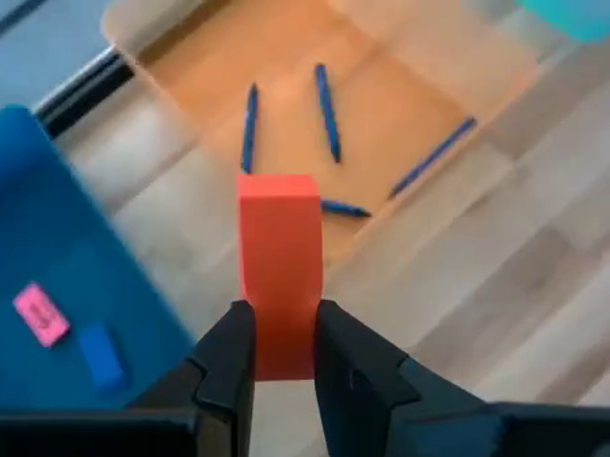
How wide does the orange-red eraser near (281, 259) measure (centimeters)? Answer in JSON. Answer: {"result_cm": 1.8}
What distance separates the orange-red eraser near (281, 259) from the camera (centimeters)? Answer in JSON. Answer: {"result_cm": 9.5}
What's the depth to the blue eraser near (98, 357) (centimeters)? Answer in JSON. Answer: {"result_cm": 31.6}
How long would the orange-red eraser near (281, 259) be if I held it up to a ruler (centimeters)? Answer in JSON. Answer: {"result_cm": 4.6}
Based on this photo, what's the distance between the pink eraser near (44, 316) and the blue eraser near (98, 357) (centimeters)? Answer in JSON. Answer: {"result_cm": 5.4}
